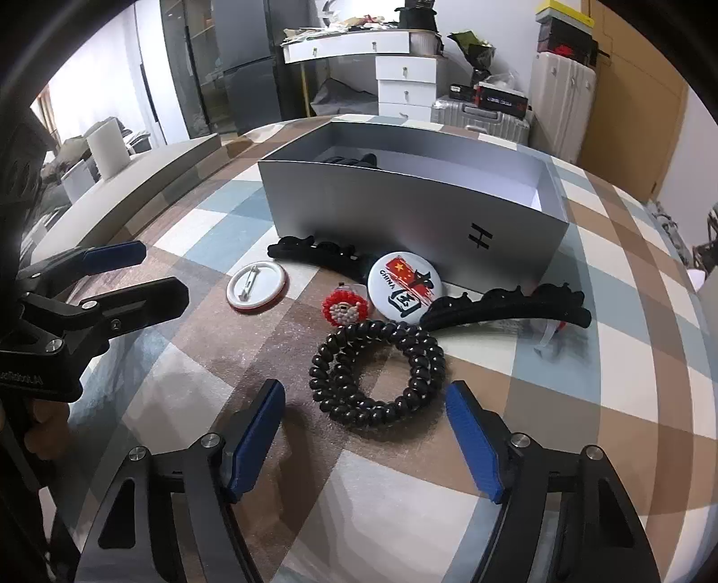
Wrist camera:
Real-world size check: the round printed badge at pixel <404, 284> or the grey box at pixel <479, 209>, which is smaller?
round printed badge
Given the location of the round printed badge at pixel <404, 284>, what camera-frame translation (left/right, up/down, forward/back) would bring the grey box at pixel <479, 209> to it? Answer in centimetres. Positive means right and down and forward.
-3.4, 3.4, 2.9
